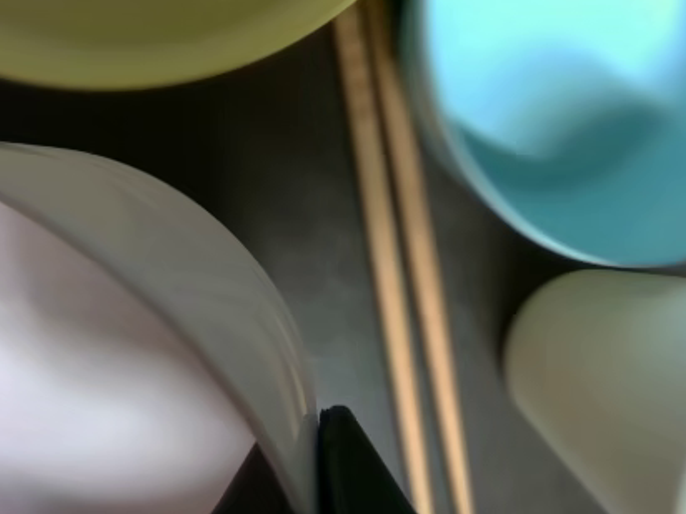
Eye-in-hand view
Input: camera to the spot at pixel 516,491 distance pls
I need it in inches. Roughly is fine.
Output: 8 inches
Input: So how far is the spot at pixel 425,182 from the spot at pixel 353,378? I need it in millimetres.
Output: 66 millimetres
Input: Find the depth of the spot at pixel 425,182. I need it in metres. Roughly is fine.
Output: 0.17 metres
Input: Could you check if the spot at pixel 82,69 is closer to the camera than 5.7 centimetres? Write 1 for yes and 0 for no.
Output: 0
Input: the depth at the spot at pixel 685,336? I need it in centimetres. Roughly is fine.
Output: 12 centimetres
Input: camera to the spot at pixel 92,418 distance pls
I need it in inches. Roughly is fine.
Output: 5 inches
